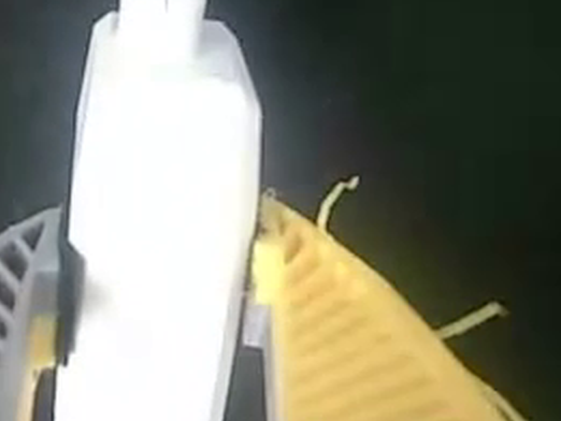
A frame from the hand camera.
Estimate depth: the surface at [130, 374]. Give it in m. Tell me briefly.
Looks like 0.130 metres.

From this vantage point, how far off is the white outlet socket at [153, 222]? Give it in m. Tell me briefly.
0.120 metres from the camera.

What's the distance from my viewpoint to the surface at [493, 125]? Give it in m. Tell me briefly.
Close to 0.177 metres.

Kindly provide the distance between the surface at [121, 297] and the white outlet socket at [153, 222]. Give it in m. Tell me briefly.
approx 0.011 metres

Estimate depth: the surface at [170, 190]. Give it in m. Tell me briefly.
Somewhere near 0.118 metres.

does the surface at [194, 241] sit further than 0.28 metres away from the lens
no

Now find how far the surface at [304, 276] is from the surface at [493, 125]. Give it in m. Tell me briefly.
Estimated: 0.071 metres.

